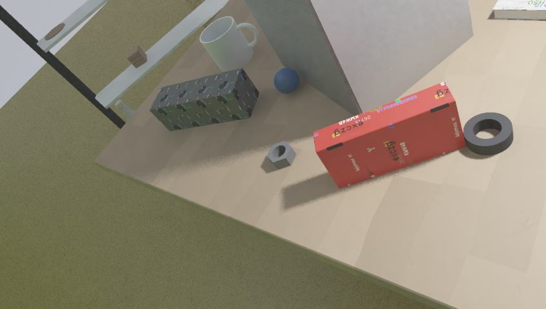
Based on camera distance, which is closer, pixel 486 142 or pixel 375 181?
pixel 486 142

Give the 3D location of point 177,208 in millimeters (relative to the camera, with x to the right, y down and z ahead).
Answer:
(-434, 244, 1861)

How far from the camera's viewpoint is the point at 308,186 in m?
0.611

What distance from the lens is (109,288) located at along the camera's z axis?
1.744 m

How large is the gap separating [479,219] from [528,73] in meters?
0.233

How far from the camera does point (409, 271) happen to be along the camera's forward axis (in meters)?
0.464

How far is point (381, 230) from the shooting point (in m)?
0.512

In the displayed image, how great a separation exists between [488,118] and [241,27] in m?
0.544

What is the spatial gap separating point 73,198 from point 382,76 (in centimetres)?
220.7

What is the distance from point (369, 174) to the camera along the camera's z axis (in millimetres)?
559

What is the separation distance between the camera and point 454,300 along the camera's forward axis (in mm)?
424

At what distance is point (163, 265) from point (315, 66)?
1.298 m

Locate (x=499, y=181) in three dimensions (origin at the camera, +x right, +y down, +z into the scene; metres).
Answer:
(0.265, 0.032, 0.479)

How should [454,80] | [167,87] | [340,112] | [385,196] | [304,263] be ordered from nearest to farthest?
[385,196] → [454,80] → [340,112] → [167,87] → [304,263]

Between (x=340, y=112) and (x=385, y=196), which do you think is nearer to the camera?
(x=385, y=196)

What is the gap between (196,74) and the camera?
39.17 inches

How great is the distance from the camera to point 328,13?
0.506 metres
